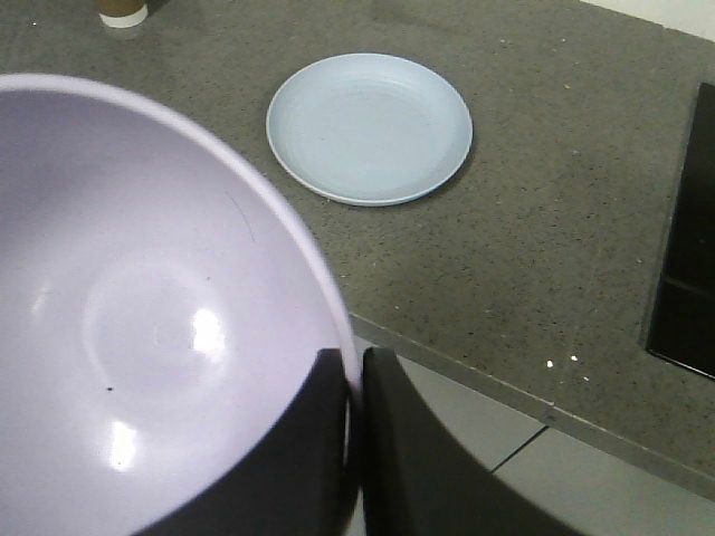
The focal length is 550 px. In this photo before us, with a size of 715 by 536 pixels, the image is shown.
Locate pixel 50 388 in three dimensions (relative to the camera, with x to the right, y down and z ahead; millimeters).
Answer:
(-90, 41, 166)

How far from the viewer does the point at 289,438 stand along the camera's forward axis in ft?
0.265

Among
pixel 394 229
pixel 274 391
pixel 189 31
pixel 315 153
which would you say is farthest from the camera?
pixel 189 31

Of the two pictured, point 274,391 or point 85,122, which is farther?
point 274,391

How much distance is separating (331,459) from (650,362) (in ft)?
1.607

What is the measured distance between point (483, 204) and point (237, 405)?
0.460 m

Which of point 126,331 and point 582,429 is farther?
point 582,429

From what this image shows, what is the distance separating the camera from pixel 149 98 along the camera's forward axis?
0.651 metres

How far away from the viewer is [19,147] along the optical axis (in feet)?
0.450

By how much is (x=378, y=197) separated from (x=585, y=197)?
222 millimetres

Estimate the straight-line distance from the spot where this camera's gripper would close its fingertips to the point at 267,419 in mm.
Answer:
45

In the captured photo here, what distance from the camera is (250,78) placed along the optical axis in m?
0.678

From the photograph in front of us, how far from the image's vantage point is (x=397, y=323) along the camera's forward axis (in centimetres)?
50.0

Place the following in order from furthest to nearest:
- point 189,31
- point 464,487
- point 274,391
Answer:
point 189,31
point 274,391
point 464,487

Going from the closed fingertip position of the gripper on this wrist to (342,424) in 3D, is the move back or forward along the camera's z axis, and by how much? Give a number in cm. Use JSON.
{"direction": "back", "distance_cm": 2.8}

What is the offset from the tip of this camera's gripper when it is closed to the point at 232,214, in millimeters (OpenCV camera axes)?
(-32, -39, 26)

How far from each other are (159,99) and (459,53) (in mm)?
379

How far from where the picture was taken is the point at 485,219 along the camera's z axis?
56.8 cm

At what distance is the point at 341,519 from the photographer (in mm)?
96

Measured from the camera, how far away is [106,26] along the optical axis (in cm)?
72.2

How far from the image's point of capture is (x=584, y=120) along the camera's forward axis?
2.149 feet

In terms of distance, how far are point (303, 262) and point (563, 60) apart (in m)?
0.690

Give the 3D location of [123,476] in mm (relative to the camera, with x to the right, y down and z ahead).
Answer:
(-67, 66, 162)

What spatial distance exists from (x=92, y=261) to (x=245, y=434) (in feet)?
0.224

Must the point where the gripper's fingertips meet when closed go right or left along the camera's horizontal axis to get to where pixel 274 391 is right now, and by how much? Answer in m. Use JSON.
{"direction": "left", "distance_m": 0.023}

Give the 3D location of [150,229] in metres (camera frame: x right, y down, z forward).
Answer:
(-0.059, -0.006, 0.160)

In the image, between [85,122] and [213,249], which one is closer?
[85,122]
